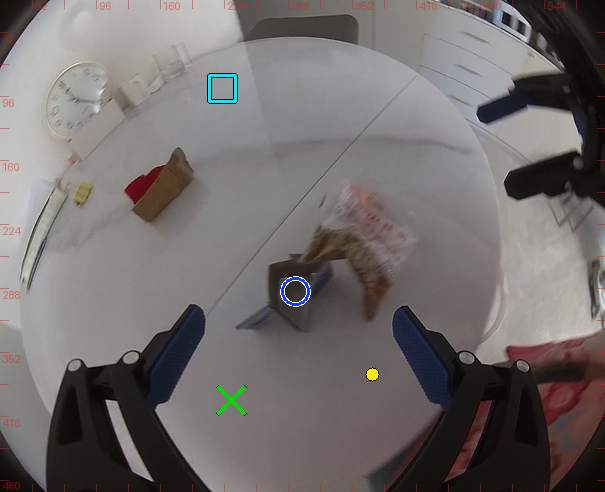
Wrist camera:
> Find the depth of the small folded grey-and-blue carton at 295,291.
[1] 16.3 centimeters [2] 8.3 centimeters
[1] 16.3 centimeters
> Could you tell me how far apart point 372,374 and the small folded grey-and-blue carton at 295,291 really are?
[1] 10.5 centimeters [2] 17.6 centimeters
[1] 10.5 centimeters
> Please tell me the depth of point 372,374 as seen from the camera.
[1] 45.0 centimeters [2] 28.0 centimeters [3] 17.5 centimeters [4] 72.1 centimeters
[3] 17.5 centimeters
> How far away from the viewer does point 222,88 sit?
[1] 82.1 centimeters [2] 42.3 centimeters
[2] 42.3 centimeters
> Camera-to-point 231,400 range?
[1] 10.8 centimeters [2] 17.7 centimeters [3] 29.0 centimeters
[2] 17.7 centimeters
